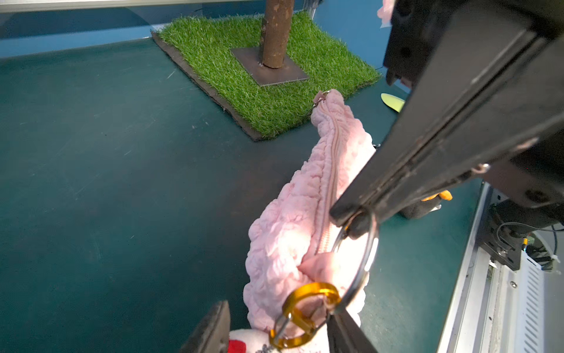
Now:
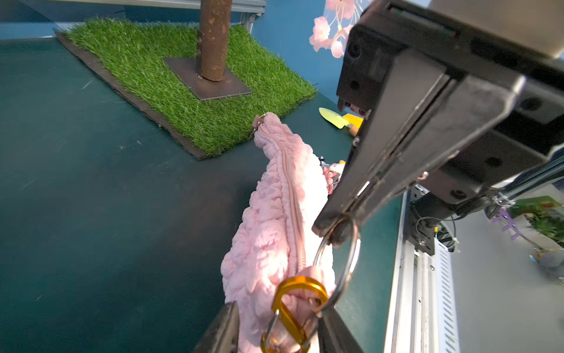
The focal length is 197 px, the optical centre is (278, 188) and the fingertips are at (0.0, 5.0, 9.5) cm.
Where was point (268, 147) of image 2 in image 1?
[323, 125]
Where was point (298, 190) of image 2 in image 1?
[341, 174]
